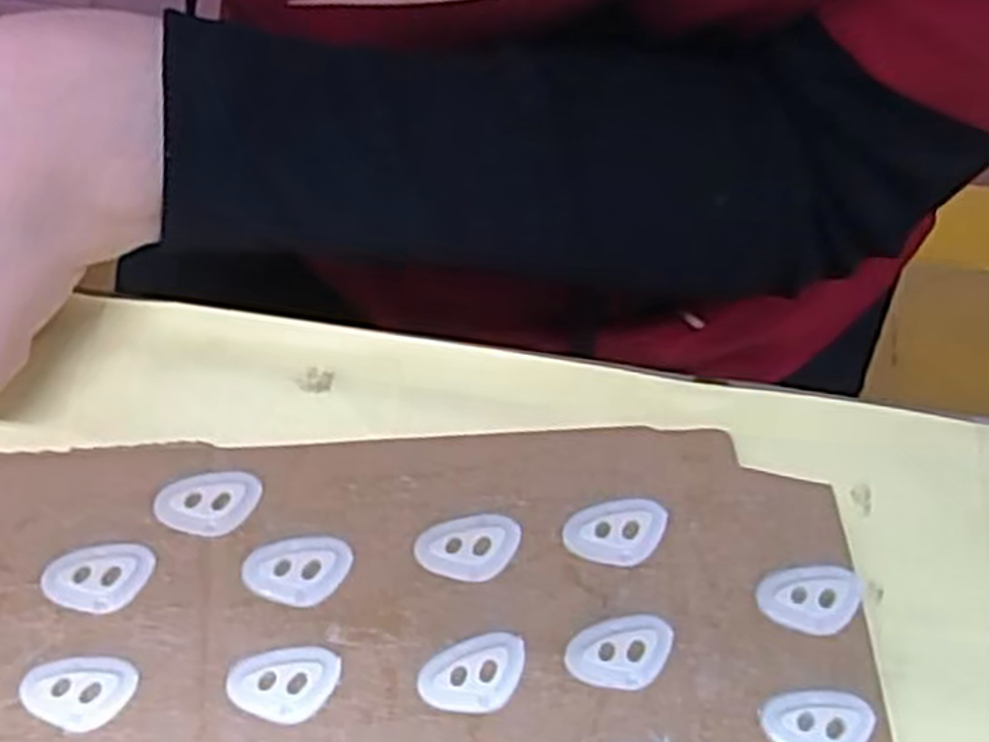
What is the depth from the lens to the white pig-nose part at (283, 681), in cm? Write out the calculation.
Opposite edges: (225, 683), (339, 683)
True size across the line of sight ≈ 2.7 cm
Size in pixels = 339 − 225 = 114 px
Focal length ≈ 1040 px
Distance from the camera = focal length × true size ÷ size in pixels = 1040 × 2.7 ÷ 114 = 24.6 cm
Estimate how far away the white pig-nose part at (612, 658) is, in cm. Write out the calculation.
Opposite edges: (564, 655), (670, 654)
True size across the line of sight ≈ 2.6 cm
Size in pixels = √((670 − 564)² + (655 − 654)²) = 106 px
Distance from the camera = focal length × true size ÷ size in pixels = 1040 × 2.6 ÷ 106 = 25.5 cm
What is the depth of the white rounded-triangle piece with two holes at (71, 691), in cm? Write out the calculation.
Opposite edges: (18, 690), (136, 689)
True size across the line of sight ≈ 2.7 cm
Size in pixels = √((136 − 18)² + (690 − 689)²) = 118 px
Distance from the camera = focal length × true size ÷ size in pixels = 1040 × 2.7 ÷ 118 = 23.8 cm
